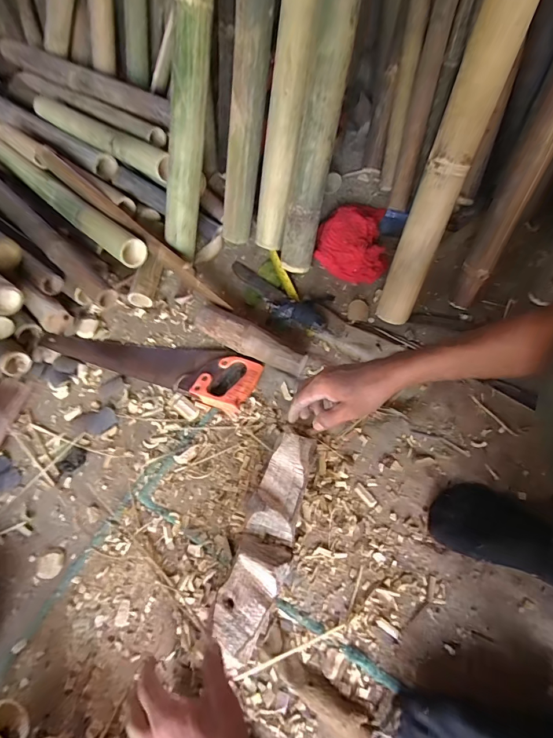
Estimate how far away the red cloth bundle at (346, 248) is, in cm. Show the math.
Endpoints: (351, 204), (351, 284)
Actual span ≈ 19.8 cm
Apparent span = 284 − 204 = 80 px
Focal length ≈ 370 px
Depth = focal length × actual span / apparent span = 370 × 19.8 / 80 = 91.6 cm
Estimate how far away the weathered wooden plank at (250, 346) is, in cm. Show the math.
Endpoints: (194, 314), (305, 366)
Actual span ≈ 25.5 cm
Apparent span = √((305 − 194)² + (366 − 314)²) = 123 px
Depth = focal length × actual span / apparent span = 370 × 25.5 / 123 = 76.7 cm
